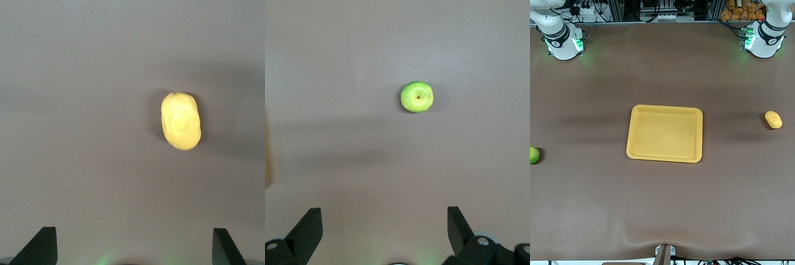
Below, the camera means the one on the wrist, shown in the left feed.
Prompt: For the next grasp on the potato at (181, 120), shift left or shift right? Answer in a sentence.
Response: To grasp the potato at (181, 120), the jaws have to slide right.

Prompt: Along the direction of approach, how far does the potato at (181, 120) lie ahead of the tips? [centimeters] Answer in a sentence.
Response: The approach depth from the fingertips to the potato at (181, 120) is about 20 cm.

